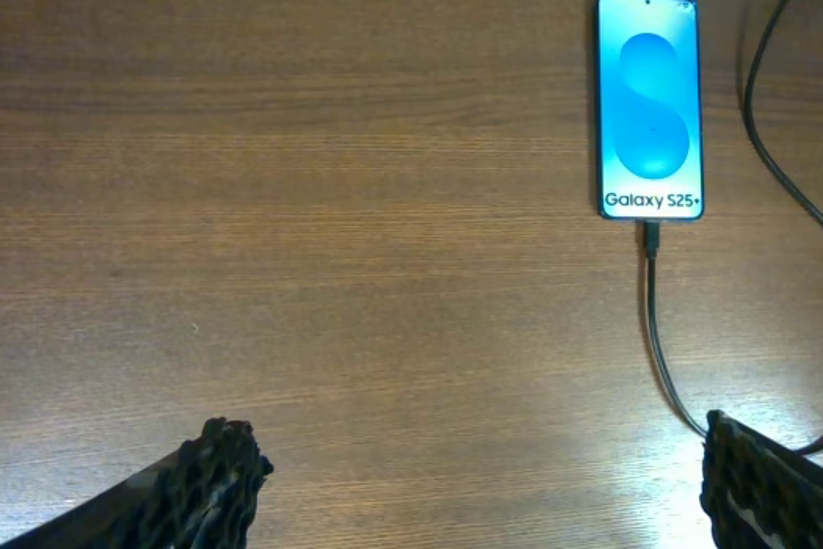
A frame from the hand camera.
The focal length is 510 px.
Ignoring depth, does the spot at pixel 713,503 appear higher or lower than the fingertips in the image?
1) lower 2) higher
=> 1
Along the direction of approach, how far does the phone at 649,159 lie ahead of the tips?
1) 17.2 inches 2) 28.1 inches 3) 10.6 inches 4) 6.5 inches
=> 3
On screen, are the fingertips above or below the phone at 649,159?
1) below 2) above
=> 1
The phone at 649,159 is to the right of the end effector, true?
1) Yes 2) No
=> 1
